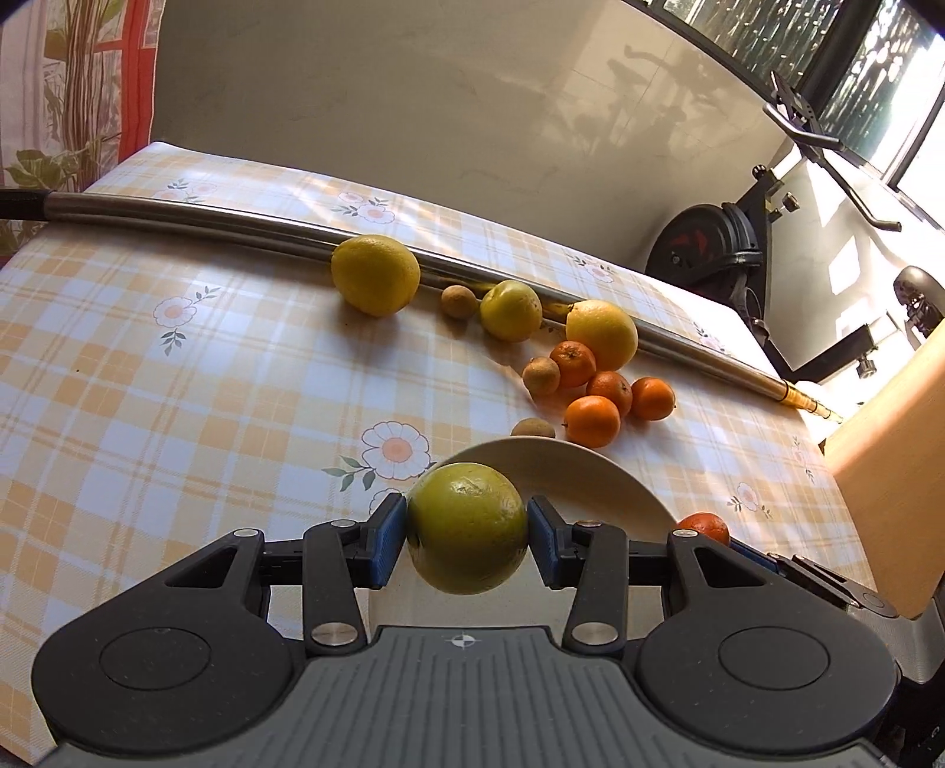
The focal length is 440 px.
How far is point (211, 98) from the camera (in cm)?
102.0
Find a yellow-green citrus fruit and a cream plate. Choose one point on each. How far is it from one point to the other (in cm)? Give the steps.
Yellow-green citrus fruit: pixel (467, 526), depth ≈ 12.1 cm
Cream plate: pixel (591, 473), depth ≈ 25.7 cm
Gap in the image plane ≈ 7.6 cm
Depth gap = 25.7 − 12.1 = 13.6 cm
Total distance = √(gap in the image plane² + depth gap²) = √(7.6² + 13.6²) = 15.6 cm
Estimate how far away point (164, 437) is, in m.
0.190
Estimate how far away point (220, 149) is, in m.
1.159
